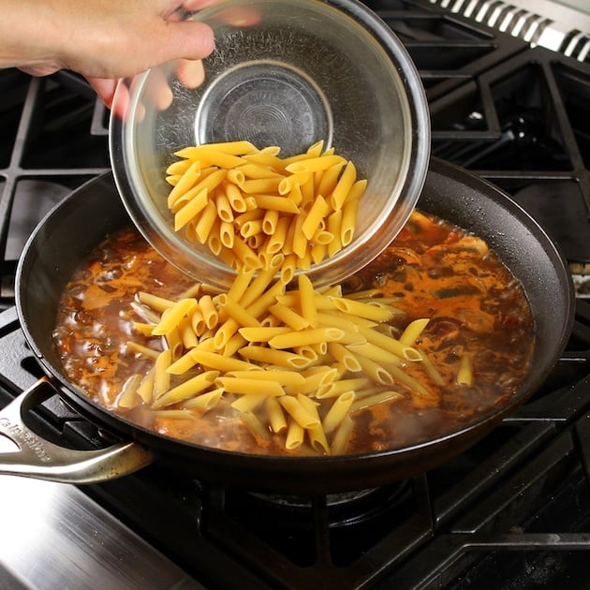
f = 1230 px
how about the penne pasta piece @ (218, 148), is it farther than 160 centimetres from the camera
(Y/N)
N
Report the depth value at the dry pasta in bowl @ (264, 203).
Close to 77.9 centimetres.
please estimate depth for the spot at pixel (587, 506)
Looks like 74.2 centimetres.
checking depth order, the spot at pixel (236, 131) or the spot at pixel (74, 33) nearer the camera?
The spot at pixel (74, 33) sits closer.
